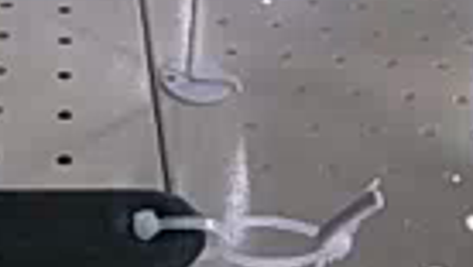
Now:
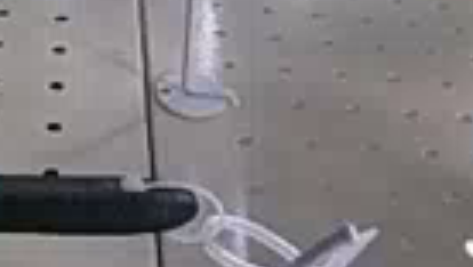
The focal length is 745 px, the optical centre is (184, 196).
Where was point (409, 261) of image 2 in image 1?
[414, 238]
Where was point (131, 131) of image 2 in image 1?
[140, 118]
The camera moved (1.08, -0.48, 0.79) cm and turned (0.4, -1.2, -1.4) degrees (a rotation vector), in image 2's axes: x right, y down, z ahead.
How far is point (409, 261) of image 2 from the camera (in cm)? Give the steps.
Same point in image 1: (414, 238)
Lens distortion: small
With the camera's turn undone = (414, 238) rotated by (-0.4, 1.2, 1.4) degrees = (430, 249)
Parallax in x = 430 - 409 = 21 px
Pixels from centre = 430 - 184 = 246 px
Depth = (focal length * move right - pixels from centre * move ahead) / parallax = (745 * 1.08 - 246 * 0.79) / 21 = (804.6 - 194.34) / 21 = 610.26 / 21 = 29.1 cm
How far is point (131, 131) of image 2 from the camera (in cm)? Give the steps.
Same point in image 1: (140, 118)
Lens distortion: small
With the camera's turn undone = (140, 118) rotated by (-0.4, 1.2, 1.4) degrees = (158, 122)
Parallax in x = 158 - 131 = 27 px
Pixels from centre = 158 - 184 = -26 px
Depth = (focal length * move right - pixels from centre * move ahead) / parallax = (745 * 1.08 - (-26) * 0.79) / 27 = (804.6 - (-20.54)) / 27 = 825.14 / 27 = 30.6 cm
